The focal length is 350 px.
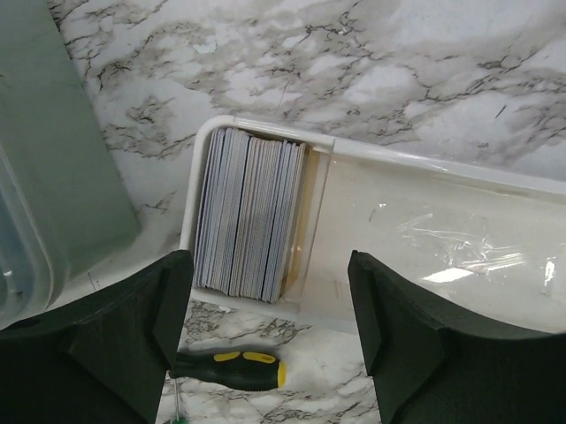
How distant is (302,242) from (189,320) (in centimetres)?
10.3

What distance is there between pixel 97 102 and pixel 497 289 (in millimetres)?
298

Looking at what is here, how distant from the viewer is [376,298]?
112 mm

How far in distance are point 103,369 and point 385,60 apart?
0.720ft

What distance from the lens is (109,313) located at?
8.1 cm

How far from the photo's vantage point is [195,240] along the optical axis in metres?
0.185

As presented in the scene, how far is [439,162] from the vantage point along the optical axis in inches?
6.33

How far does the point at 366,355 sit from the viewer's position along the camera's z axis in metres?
0.126

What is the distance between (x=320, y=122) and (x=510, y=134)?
120 millimetres

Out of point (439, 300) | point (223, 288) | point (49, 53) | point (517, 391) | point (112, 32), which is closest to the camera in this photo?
point (517, 391)

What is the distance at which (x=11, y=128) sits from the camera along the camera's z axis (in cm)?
14.8

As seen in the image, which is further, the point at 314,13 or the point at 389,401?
the point at 314,13

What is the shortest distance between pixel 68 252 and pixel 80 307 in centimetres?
8.7

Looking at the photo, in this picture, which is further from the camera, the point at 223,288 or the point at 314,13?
the point at 314,13

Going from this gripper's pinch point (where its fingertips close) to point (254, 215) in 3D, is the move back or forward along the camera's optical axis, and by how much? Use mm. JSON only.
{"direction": "forward", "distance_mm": 31}

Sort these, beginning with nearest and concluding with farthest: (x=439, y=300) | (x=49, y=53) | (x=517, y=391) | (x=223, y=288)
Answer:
1. (x=517, y=391)
2. (x=439, y=300)
3. (x=223, y=288)
4. (x=49, y=53)

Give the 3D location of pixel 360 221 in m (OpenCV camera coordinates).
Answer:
(0.048, 0.003, 0.226)

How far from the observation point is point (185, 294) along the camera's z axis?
0.454ft

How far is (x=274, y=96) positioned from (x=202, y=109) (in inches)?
1.96

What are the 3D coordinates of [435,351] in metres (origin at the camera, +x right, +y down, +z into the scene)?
(0.029, 0.026, 0.067)

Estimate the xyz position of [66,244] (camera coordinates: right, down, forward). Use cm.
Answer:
(-10.0, 1.3, 15.7)

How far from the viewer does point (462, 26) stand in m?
0.211

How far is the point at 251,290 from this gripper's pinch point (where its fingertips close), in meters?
0.043

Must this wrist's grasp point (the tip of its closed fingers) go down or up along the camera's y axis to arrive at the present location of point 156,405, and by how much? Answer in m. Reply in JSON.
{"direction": "down", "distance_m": 0.041}

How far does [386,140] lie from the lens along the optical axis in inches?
8.83

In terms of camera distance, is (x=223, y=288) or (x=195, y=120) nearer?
(x=223, y=288)

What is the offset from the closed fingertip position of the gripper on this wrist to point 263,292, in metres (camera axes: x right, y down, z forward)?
(-0.005, 0.022, 0.036)
